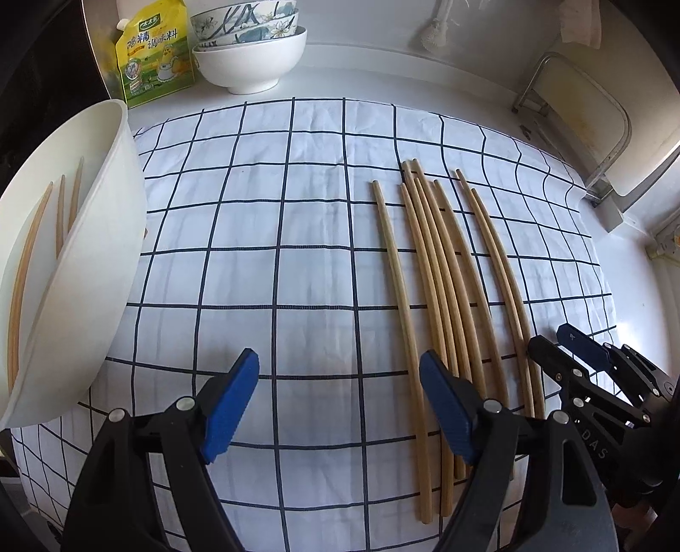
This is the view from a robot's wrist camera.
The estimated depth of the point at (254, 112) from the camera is 19.7 centimetres.
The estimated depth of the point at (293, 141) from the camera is 19.7 centimetres.
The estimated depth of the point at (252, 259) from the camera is 15.6 centimetres.
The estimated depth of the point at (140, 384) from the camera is 11.7 centimetres.
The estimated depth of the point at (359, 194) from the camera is 18.5 centimetres.
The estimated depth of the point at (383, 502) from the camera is 10.9 centimetres.
